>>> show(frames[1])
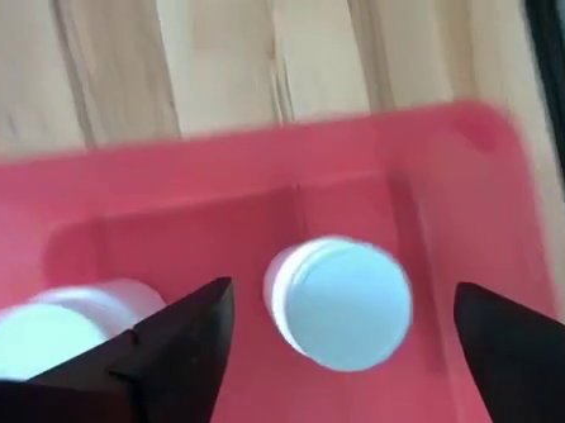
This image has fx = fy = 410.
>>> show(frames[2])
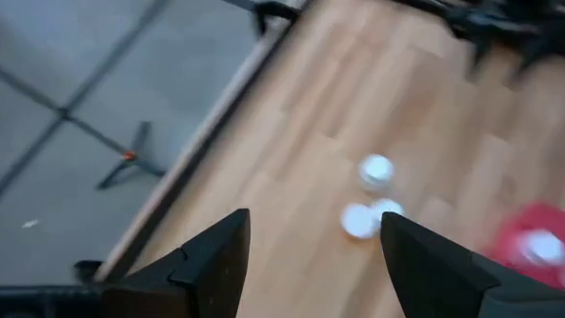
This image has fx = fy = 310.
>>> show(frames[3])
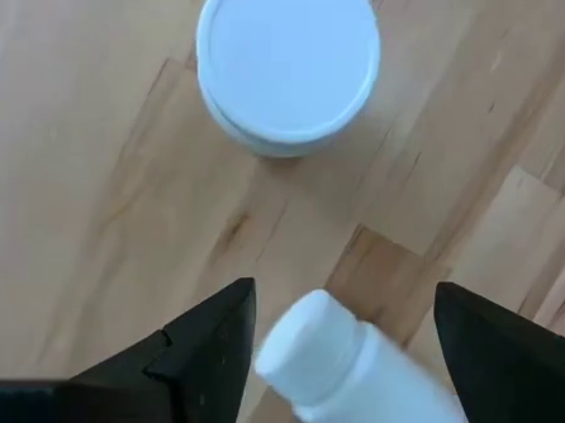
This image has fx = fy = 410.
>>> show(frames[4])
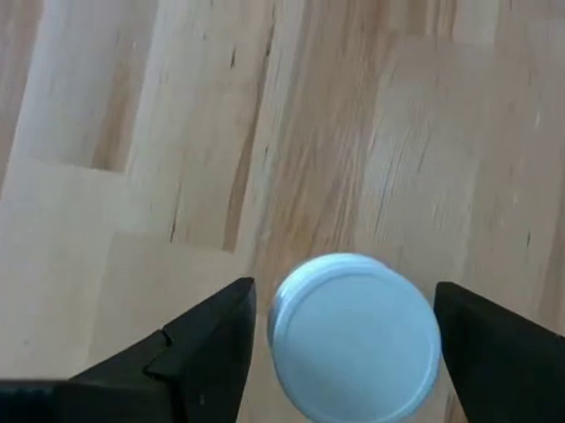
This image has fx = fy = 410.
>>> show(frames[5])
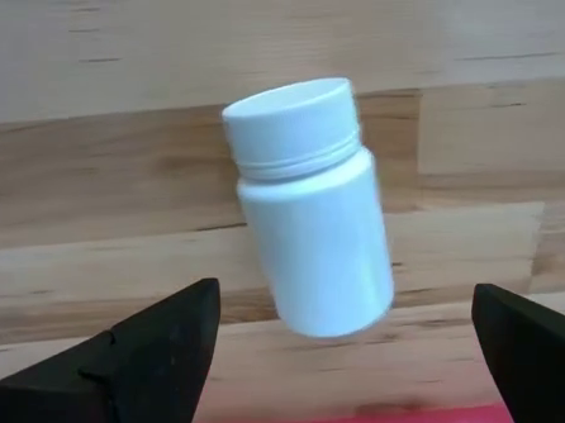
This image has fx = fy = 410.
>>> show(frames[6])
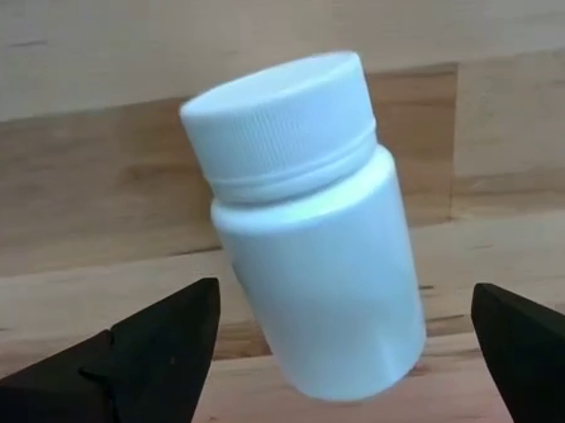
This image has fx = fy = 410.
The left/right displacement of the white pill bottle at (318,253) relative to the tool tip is 0.4 inches left.
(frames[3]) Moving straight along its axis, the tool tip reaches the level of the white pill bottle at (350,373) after 0.4 inches.
